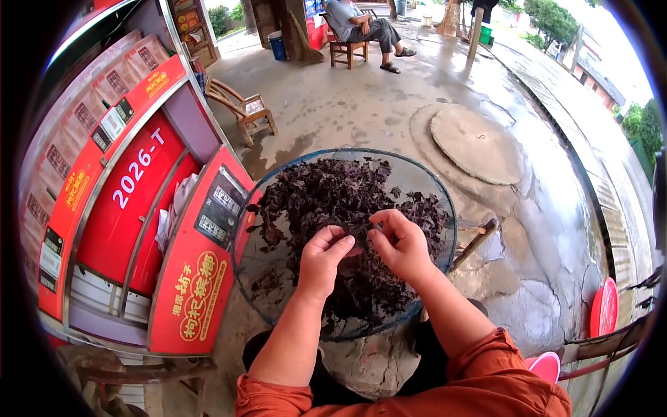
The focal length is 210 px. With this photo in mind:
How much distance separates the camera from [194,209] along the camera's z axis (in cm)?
67.1

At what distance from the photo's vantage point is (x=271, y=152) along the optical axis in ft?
4.35

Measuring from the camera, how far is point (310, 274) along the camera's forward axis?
1.035 ft

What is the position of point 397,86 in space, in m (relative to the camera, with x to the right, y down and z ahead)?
(0.519, -1.157, 1.859)

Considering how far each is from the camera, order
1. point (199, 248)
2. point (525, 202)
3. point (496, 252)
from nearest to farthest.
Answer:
1. point (199, 248)
2. point (496, 252)
3. point (525, 202)

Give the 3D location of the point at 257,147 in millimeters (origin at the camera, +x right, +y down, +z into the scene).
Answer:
(-612, -380, 1372)

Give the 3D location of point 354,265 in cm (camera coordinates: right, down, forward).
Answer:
(2.0, 14.1, 46.4)

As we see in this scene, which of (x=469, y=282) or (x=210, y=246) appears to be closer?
(x=210, y=246)

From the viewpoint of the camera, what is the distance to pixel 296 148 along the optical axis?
4.393 ft

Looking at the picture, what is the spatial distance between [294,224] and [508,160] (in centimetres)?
153.1

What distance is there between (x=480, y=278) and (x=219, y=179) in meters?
1.31

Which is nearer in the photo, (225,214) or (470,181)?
(225,214)

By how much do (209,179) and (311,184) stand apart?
468mm

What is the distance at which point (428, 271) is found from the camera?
31.4cm

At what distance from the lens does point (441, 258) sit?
1.771ft

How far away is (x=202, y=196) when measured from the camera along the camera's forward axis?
27.82 inches

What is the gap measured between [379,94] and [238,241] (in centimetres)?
163.7

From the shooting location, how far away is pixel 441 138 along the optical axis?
1.33 metres

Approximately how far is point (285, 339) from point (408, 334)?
68.7cm

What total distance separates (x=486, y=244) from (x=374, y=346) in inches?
31.11

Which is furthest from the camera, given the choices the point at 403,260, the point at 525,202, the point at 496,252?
the point at 525,202

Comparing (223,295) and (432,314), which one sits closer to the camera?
(432,314)

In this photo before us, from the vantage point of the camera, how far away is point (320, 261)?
316mm
